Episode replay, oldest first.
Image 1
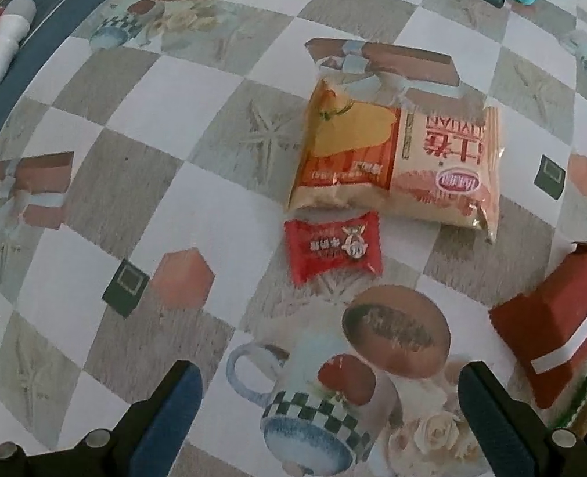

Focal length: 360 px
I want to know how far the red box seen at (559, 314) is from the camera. 13 cm
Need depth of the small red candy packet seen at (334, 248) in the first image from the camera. 15 cm
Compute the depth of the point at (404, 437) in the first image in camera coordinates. 14 cm
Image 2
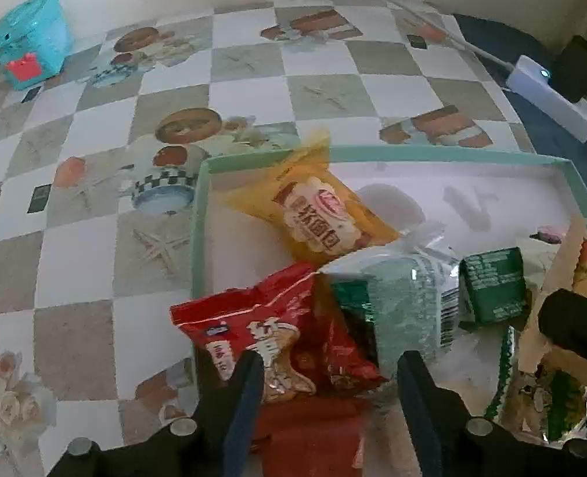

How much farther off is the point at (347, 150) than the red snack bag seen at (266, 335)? 7 cm
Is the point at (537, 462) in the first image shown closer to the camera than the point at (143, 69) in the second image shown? yes
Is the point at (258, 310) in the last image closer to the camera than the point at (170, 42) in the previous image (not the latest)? yes
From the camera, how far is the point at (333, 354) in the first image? 15 cm
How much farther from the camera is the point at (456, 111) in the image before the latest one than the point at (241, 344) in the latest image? 4 cm
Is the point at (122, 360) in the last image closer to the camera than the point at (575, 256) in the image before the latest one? no
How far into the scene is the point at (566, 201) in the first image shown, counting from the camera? 17 cm
